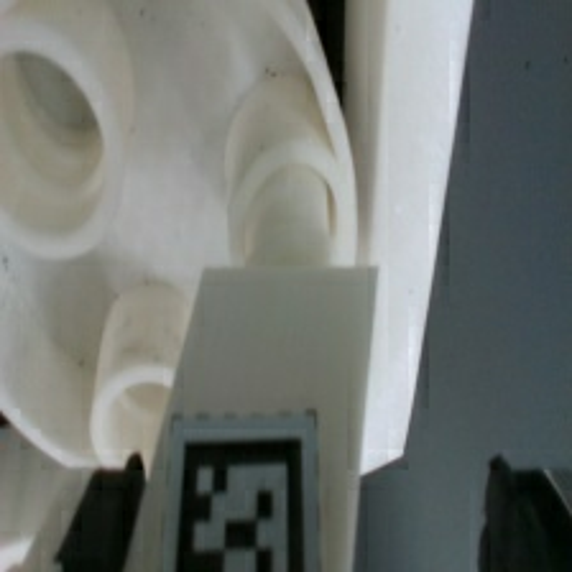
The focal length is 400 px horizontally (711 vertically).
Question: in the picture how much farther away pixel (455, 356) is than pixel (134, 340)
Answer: About 7.4 centimeters further away.

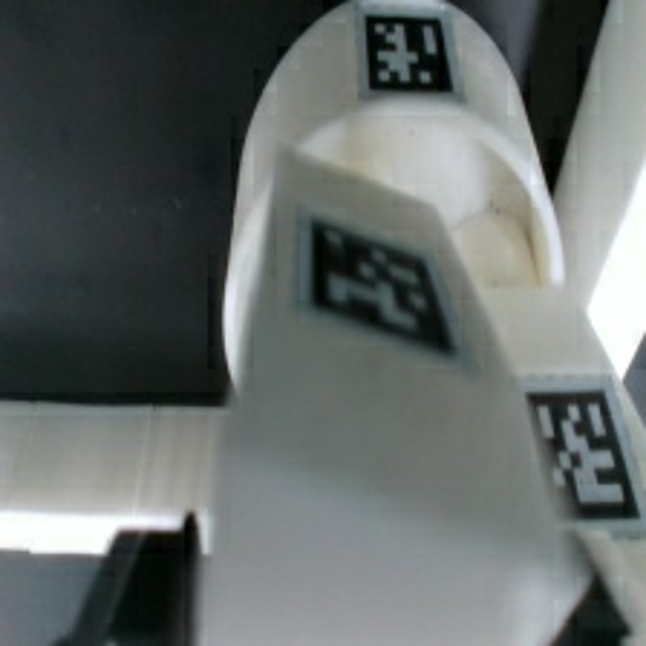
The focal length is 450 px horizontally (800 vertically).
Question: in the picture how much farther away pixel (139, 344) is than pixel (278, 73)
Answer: About 5.5 centimeters further away.

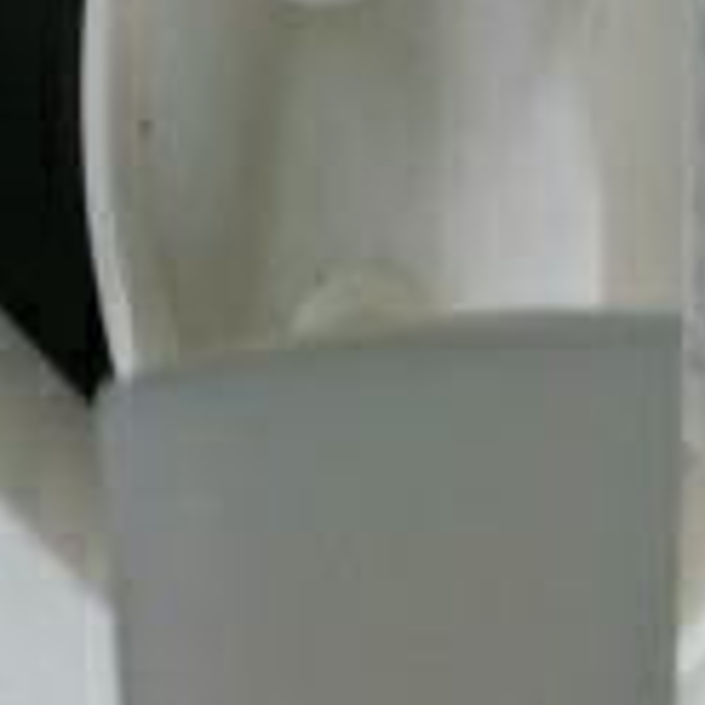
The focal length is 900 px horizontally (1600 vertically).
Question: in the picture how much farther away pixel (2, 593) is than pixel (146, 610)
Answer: About 6.9 centimeters further away.

